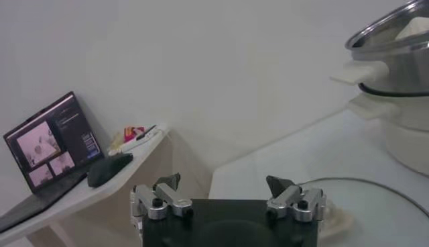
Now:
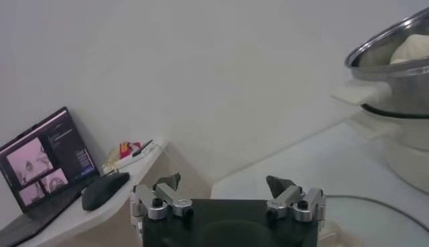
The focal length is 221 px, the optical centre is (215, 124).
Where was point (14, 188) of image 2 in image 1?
[24, 169]
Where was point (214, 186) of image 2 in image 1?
[215, 172]
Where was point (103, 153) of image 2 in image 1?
[108, 137]
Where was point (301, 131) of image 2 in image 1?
[303, 119]
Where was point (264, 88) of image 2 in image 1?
[267, 74]
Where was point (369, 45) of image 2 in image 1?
[371, 29]
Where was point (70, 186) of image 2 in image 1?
[76, 168]
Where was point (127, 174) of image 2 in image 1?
[131, 155]
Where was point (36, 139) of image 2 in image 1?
[44, 122]
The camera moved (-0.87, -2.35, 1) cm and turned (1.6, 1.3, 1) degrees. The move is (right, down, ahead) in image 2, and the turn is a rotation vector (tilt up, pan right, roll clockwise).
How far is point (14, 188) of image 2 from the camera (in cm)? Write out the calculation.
Match in image 1: (24, 169)
Lens distortion: small
With the camera's turn undone = (24, 169) rotated by (-1.6, -1.3, -1) degrees = (15, 180)
Disparity in y = 180 - 188 = -8 px, too small to triangulate
Depth by eye ≈ 76.9 cm
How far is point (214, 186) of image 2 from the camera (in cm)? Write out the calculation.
Match in image 1: (215, 172)
Lens distortion: small
With the camera's turn undone = (215, 172) rotated by (-1.6, -1.3, -1) degrees = (211, 179)
Disparity in y = 179 - 186 = -7 px, too small to triangulate
Depth by eye ≈ 69.8 cm
